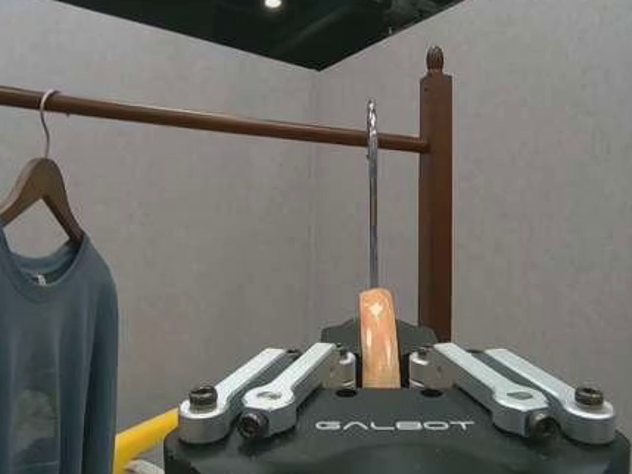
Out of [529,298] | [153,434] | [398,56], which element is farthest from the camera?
[398,56]

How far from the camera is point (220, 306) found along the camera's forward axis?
8.105 ft

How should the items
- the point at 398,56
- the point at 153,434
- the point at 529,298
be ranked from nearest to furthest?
the point at 529,298
the point at 153,434
the point at 398,56

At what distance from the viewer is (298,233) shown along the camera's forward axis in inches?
106.32

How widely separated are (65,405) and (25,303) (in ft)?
0.492

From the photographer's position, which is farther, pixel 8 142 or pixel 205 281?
pixel 205 281

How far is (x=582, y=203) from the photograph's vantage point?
5.017 feet

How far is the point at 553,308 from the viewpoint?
1589mm

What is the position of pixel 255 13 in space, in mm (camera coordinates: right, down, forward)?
(-652, -2426, 6162)

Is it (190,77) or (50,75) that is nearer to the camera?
(50,75)

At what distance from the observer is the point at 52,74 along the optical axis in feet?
7.148

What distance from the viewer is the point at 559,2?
1630mm

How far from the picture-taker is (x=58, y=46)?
219.5 centimetres

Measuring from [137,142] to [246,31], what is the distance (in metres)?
4.303

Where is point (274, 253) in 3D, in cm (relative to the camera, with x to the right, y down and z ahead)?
(-18.3, 7.3, 262.5)

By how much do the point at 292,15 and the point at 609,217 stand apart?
5189mm

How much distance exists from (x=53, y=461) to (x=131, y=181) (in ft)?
5.718

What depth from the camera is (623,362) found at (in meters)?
1.409

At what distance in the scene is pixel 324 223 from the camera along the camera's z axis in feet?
8.720

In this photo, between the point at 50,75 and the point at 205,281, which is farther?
the point at 205,281

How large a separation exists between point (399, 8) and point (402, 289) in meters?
3.418

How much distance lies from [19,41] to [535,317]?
2026 mm

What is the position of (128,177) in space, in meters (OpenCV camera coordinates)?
(-0.732, -0.237, 2.294)
